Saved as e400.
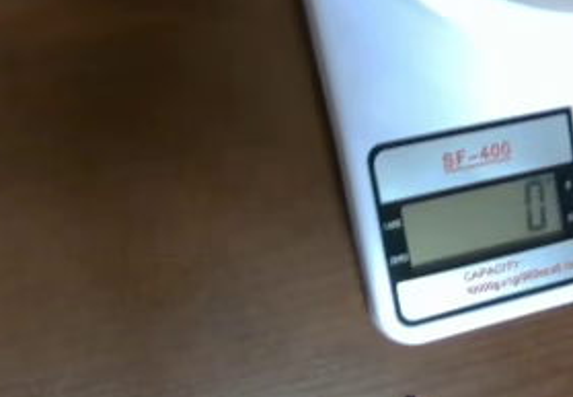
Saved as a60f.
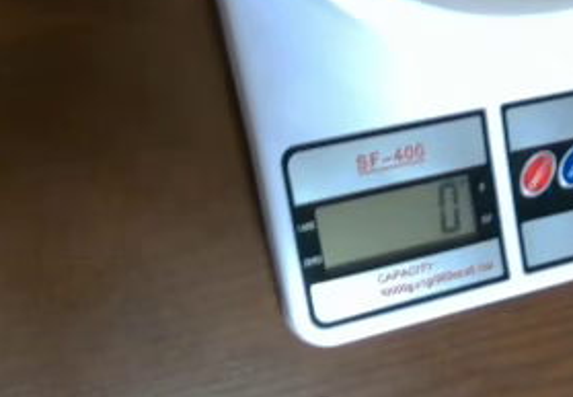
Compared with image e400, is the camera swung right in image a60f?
Yes
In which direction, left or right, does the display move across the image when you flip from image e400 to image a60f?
Left
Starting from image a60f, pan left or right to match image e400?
Left
